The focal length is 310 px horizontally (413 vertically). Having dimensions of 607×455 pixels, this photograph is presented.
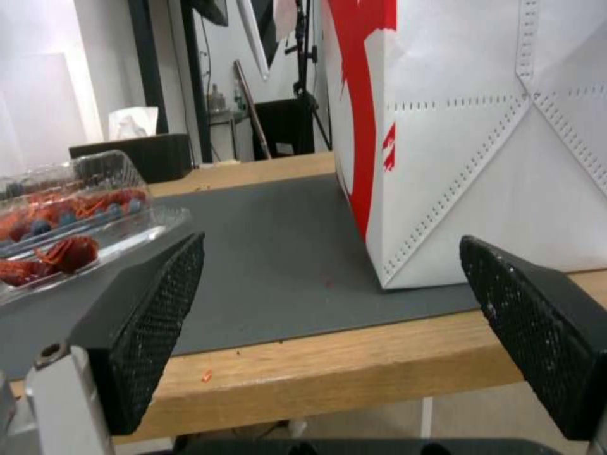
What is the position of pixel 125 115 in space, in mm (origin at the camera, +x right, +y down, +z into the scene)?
(-417, -197, 709)

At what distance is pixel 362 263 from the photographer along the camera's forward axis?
0.266 m

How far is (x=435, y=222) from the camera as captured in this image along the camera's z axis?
20.4 centimetres

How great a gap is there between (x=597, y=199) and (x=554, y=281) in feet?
0.534

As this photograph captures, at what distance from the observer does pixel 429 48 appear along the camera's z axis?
7.16 inches

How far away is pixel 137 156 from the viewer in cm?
67.3

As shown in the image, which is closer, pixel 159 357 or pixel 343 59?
pixel 159 357

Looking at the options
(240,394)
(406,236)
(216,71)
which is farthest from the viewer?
(216,71)

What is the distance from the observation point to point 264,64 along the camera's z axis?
4.031 ft

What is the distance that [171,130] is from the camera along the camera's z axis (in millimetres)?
1047

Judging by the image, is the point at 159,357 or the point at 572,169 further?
the point at 572,169

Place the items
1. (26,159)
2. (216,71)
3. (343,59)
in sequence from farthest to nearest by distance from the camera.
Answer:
(216,71), (26,159), (343,59)

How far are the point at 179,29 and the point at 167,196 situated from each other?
79.7cm

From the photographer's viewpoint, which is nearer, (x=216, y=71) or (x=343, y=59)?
(x=343, y=59)

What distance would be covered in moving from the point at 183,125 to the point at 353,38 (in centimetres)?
107.2

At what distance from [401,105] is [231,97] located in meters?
2.629

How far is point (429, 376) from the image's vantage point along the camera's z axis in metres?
0.170

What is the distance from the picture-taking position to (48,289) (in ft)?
0.980

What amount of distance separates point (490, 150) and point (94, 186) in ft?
1.676

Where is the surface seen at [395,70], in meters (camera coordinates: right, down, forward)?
(0.056, -0.072, 0.186)

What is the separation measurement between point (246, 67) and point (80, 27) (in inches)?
80.05

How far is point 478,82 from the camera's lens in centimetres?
18.5

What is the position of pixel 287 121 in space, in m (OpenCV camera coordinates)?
(-0.143, -0.683, 2.604)
